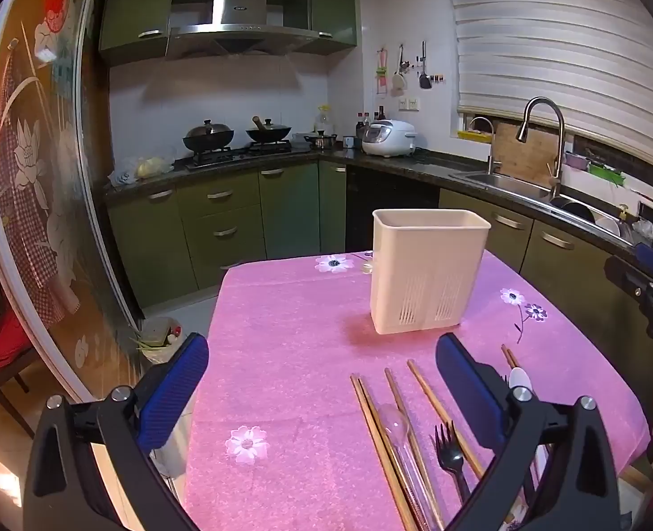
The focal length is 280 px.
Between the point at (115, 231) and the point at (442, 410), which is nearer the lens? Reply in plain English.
The point at (442, 410) is nearer.
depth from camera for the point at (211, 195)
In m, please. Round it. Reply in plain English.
Approximately 1.3 m.
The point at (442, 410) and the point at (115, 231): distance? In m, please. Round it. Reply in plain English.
1.5 m or so.
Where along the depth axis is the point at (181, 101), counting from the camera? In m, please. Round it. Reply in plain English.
About 1.4 m.
